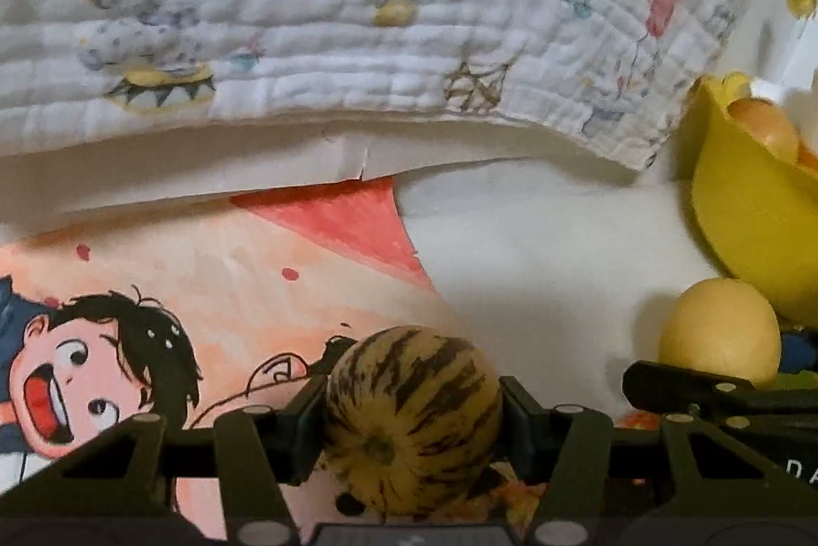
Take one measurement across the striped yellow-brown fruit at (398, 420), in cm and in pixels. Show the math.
Real size ≈ 4.3 cm
Edges: (326, 418), (500, 424)
Size in pixels = √((500 − 326)² + (424 − 418)²) = 174 px
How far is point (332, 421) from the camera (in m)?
0.121
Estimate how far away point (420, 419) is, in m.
0.111
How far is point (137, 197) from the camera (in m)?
0.171
